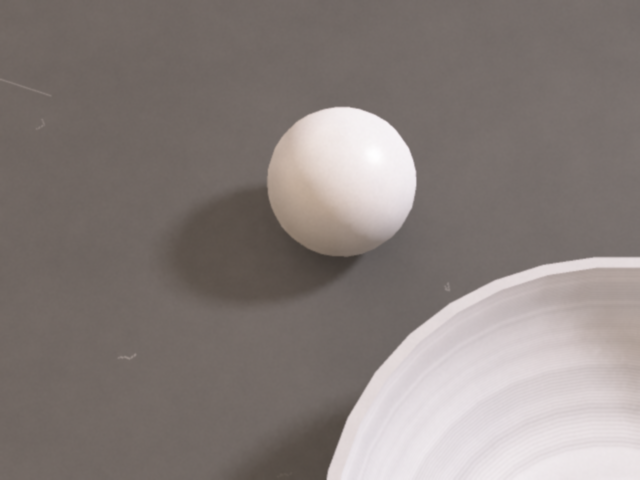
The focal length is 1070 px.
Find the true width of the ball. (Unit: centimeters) About 4.1cm.
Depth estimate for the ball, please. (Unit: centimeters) About 28.4cm.
